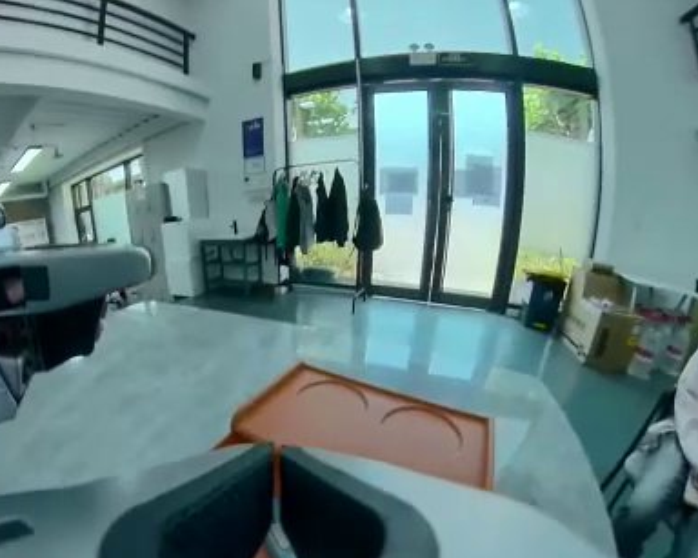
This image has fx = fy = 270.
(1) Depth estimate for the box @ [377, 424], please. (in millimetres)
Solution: Depth: 259mm.
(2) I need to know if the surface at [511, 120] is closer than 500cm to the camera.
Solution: yes
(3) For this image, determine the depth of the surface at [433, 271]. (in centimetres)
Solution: I'd estimate 311.6cm.
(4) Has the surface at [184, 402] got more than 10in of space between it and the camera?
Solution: yes
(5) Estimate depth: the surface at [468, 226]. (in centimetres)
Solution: 292.5cm, roughly.
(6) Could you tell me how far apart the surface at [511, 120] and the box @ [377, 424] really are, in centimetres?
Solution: Roughly 329.1cm in a straight line.
